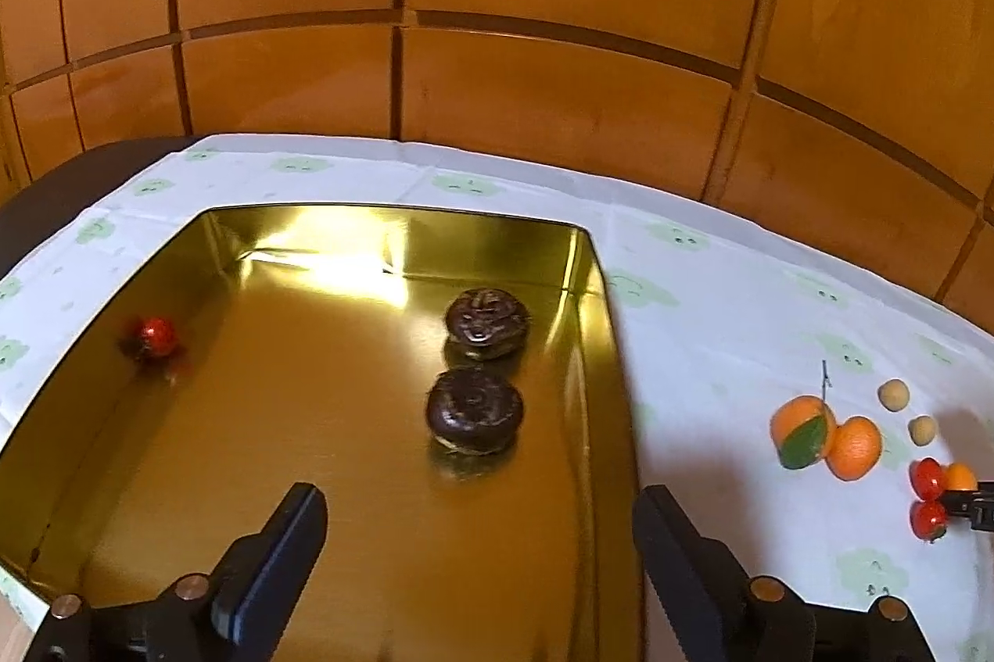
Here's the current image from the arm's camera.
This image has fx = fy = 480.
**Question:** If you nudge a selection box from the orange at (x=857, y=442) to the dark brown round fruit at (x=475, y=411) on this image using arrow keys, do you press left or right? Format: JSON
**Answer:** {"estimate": "left"}

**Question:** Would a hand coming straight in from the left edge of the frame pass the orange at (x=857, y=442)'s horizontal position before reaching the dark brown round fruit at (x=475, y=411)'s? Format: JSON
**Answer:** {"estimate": "no"}

